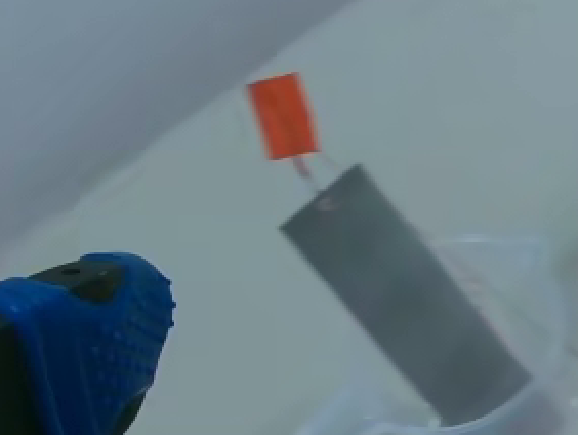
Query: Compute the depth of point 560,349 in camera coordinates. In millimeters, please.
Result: I'd say 383mm.
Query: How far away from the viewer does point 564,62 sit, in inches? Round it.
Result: About 21in from the camera.
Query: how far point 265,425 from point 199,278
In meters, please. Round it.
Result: About 0.13m apart.
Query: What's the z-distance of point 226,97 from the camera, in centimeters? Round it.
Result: Somewhere near 64cm.
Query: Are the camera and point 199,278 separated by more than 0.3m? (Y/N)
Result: Y.
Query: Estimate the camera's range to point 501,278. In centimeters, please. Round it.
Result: Depth: 43cm.
